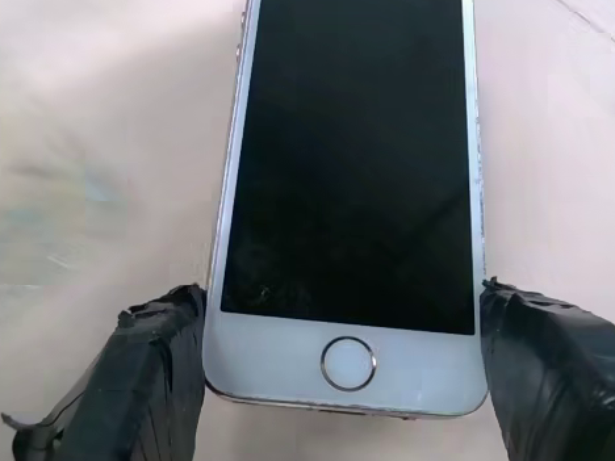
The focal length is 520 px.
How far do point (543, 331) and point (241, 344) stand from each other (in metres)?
0.051

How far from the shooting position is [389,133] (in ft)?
0.383

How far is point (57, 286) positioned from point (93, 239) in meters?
0.016

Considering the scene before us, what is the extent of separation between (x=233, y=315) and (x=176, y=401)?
0.084ft

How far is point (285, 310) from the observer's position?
0.098m

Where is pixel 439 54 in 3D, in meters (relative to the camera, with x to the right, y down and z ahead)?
(0.032, -0.042, 0.128)

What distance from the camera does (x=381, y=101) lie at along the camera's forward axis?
0.394ft

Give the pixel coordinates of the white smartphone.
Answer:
(351, 158)

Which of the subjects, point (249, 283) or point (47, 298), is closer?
point (249, 283)

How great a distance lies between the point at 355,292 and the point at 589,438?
49 mm

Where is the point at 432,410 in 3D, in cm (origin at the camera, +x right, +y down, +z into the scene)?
(2.3, 3.3, 9.4)

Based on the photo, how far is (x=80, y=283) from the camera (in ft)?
0.441

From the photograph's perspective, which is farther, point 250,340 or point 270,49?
point 270,49

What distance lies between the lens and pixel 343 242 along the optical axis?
4.14 inches

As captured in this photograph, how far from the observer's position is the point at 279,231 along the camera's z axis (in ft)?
0.345

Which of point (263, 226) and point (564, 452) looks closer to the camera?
point (564, 452)

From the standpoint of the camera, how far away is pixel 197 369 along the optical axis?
0.295 feet

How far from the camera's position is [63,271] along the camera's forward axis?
13.6 centimetres
